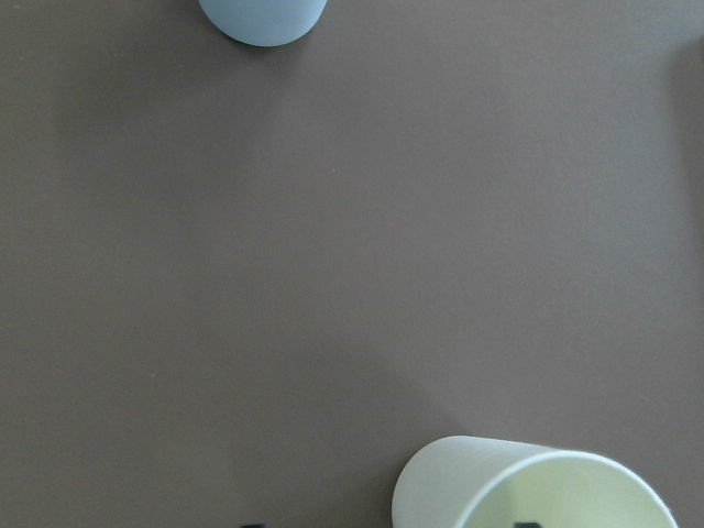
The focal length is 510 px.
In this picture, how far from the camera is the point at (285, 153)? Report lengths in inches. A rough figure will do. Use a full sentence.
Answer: The scene depth at the point at (285, 153) is 9 inches.
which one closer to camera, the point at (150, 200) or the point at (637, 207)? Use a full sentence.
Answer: Looking at the point at (150, 200) and the point at (637, 207), what sits nearer the lens is the point at (150, 200).
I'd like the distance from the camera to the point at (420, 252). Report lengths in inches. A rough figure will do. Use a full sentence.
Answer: The distance from the camera to the point at (420, 252) is 9 inches.
